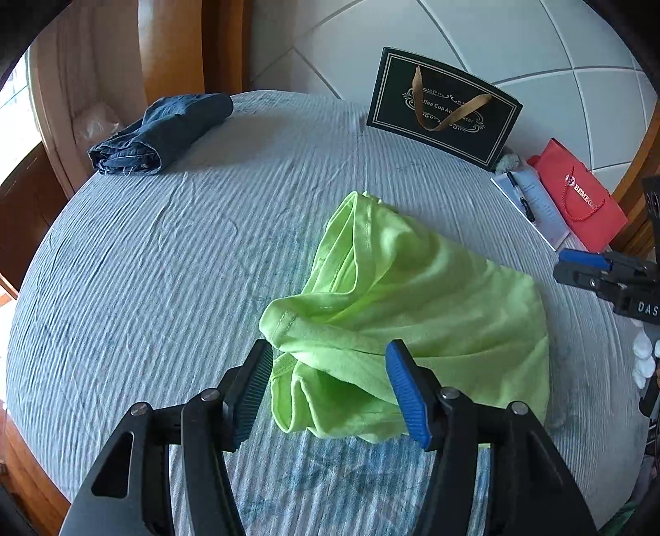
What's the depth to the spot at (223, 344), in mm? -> ~190 mm
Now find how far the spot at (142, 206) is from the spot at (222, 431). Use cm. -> ~30.5 cm
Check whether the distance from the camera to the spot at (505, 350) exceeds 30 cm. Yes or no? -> no
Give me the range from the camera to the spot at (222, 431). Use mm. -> ~64 mm
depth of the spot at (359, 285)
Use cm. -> ~19.9 cm
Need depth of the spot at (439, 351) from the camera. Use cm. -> ~19.2 cm
